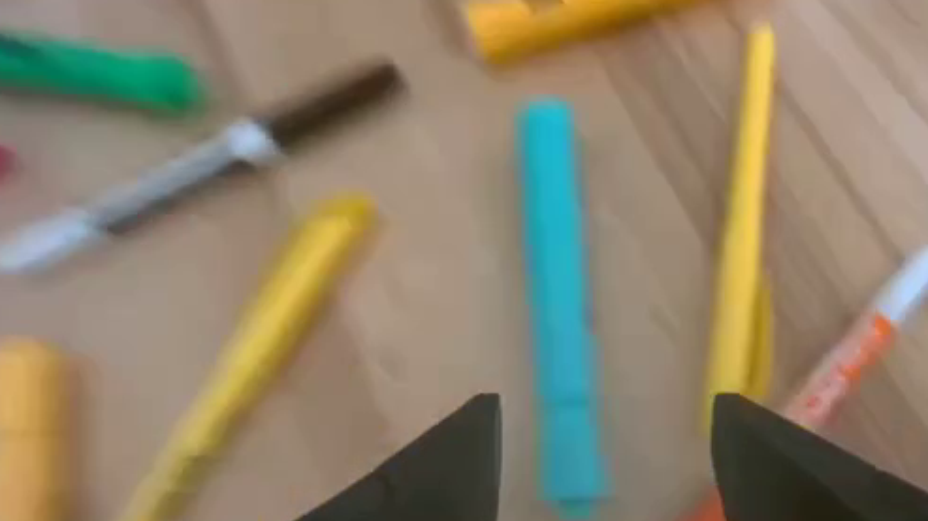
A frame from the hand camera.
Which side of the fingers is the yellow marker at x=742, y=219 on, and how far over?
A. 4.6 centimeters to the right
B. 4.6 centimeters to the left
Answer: A
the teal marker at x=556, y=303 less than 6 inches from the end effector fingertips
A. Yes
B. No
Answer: A
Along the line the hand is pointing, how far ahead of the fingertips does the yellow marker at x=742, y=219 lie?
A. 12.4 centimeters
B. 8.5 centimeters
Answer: B
